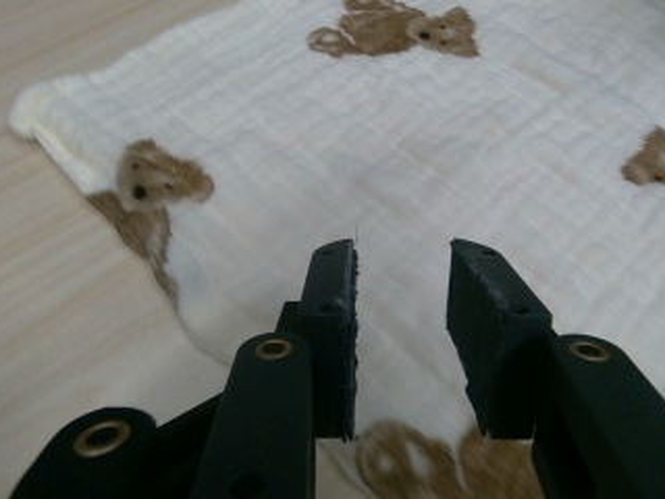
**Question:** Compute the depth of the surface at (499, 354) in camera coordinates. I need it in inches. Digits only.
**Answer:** 2.9

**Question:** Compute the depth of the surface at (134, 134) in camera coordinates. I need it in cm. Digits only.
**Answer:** 18.8

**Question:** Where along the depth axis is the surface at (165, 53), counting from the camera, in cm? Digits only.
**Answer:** 21.0

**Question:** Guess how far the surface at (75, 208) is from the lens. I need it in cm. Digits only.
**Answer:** 17.2

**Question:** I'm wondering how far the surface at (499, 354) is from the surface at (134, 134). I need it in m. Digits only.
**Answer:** 0.170

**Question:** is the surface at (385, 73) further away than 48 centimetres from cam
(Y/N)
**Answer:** N

